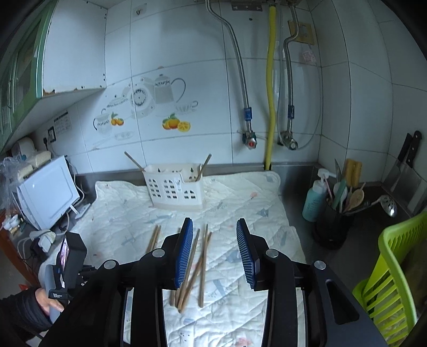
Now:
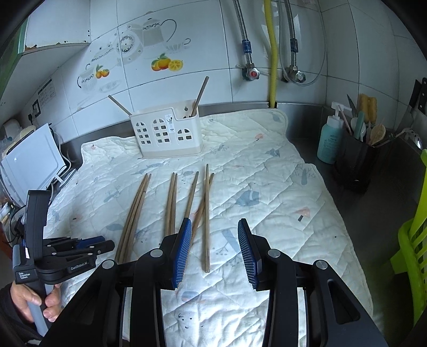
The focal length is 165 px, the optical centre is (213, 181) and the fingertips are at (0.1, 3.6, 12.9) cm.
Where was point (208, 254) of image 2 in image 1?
[203, 296]
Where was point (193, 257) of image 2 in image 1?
[192, 296]
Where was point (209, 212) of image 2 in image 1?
[206, 265]
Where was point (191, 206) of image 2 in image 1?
[193, 259]
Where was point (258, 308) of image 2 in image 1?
[232, 332]
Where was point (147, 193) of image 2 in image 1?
[158, 243]
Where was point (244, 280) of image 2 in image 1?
[225, 313]
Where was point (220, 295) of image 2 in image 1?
[208, 322]
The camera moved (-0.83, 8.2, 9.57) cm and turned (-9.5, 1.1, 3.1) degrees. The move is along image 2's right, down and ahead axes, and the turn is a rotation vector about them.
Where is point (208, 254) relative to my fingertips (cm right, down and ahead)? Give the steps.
In image 1: (203, 296)
Lens distortion: too large to triangulate
Depth ≈ 20.6 cm
Right of the camera ≈ -0.6 cm
Down from the camera ≈ 9.8 cm
From the fingertips = (right, down, depth) - fingertips = (-0.6, 9.8, 20.6) - (0.1, 3.6, 12.9) = (-0.7, 6.2, 7.7) cm
Between the fingers? no
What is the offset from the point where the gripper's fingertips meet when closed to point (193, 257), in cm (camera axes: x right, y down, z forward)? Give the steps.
In image 1: (192, 296)
Lens distortion: too large to triangulate
Depth ≈ 21.1 cm
Right of the camera ≈ -2.7 cm
Down from the camera ≈ 10.5 cm
From the fingertips = (right, down, depth) - fingertips = (-2.7, 10.5, 21.1) - (0.1, 3.6, 12.9) = (-2.8, 6.9, 8.2) cm
Between the fingers? no
